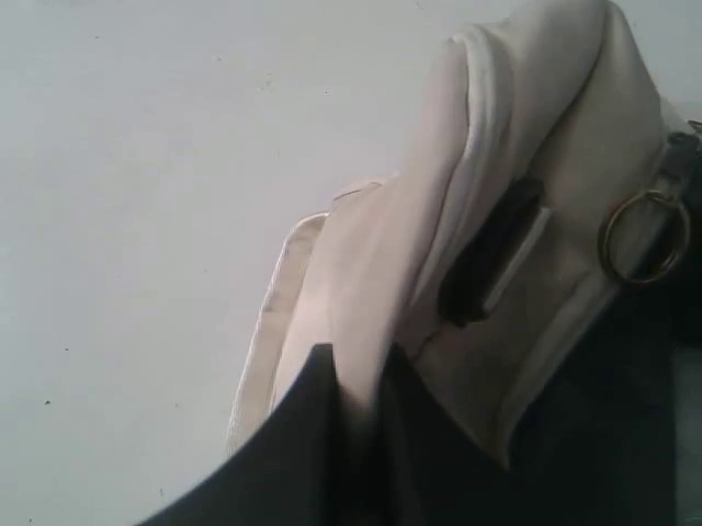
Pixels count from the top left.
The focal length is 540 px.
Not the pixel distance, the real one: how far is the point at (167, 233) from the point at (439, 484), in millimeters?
336 mm
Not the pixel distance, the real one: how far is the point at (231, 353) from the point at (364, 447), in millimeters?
249 mm
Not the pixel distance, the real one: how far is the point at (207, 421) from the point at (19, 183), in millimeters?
228 mm
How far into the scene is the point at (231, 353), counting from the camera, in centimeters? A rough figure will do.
33 cm
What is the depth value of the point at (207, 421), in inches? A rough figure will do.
12 in
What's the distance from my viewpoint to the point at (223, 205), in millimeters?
390 mm
